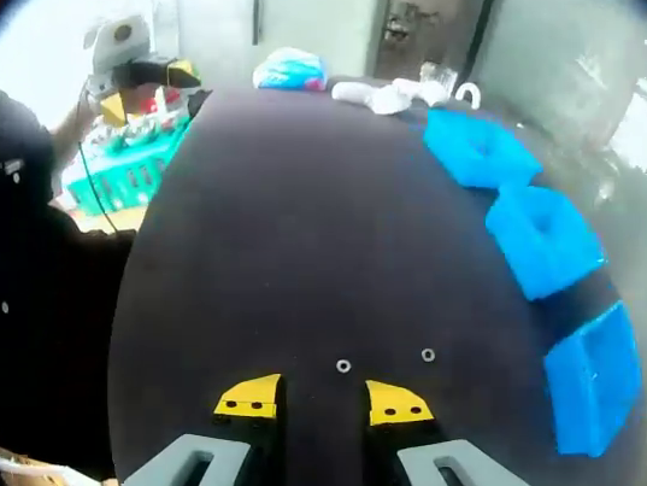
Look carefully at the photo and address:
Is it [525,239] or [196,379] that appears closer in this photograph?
[196,379]

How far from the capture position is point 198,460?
0.143ft

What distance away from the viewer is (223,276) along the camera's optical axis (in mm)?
183

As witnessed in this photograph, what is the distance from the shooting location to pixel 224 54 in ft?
4.054

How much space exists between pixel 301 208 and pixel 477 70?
0.746 m

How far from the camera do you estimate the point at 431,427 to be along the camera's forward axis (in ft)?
0.200

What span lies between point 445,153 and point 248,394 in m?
0.341

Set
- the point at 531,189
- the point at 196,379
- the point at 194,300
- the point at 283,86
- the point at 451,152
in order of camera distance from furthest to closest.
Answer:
the point at 283,86 > the point at 451,152 > the point at 531,189 > the point at 194,300 > the point at 196,379

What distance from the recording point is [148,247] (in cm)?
19.3

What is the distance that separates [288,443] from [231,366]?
0.201 feet

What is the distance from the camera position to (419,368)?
0.151 meters

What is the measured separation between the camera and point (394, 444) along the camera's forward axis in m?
0.056

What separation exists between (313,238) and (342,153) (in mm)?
137

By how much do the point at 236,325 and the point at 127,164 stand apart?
4.431 ft

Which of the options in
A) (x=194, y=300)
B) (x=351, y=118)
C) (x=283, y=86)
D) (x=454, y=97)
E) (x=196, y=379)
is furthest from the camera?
(x=454, y=97)

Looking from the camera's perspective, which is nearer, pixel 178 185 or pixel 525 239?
pixel 525 239

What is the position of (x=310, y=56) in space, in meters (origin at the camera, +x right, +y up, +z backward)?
(-0.028, 0.364, -0.400)

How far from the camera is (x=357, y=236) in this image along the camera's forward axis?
0.217m

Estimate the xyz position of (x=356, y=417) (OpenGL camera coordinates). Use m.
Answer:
(0.020, -0.107, -0.130)

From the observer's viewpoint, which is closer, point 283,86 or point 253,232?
point 253,232

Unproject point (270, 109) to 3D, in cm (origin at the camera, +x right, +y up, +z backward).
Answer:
(-8.6, 21.8, -36.9)

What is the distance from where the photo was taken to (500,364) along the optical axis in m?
0.151

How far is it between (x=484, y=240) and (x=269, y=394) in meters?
0.250
